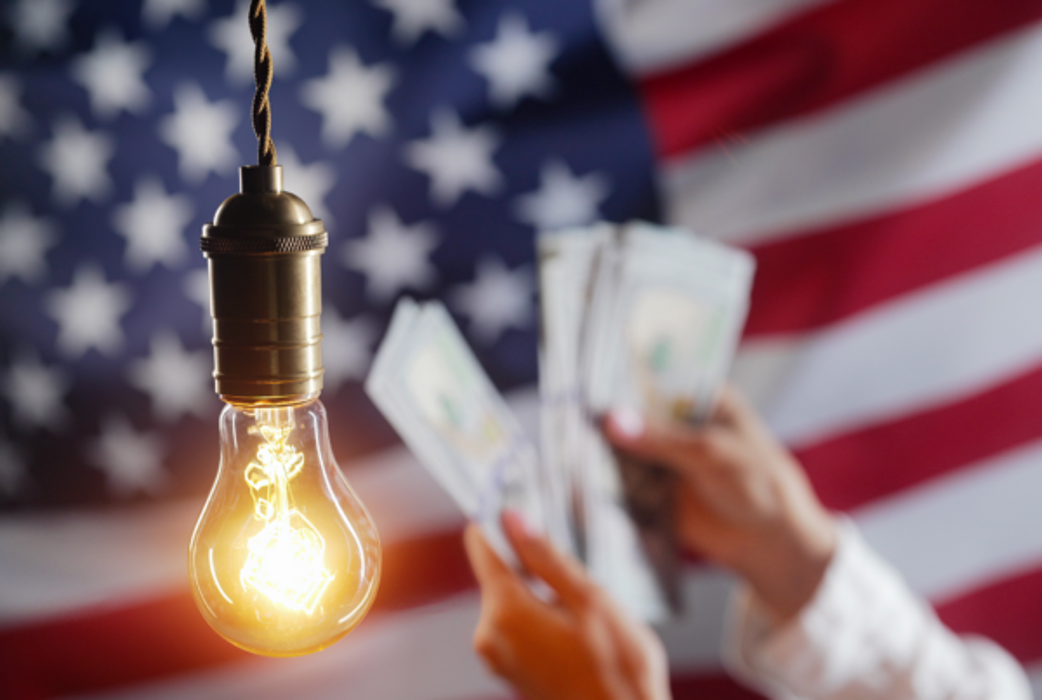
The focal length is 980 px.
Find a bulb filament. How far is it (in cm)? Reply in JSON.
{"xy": [282, 521], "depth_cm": 34.3}
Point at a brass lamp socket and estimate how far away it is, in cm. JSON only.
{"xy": [264, 292], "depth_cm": 28.6}
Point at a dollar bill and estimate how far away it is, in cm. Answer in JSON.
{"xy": [455, 421], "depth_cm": 47.1}
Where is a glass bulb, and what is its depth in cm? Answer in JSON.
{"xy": [282, 535], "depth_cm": 34.2}
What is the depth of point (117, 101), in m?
0.45
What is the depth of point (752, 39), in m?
0.48
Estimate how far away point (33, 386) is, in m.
0.46
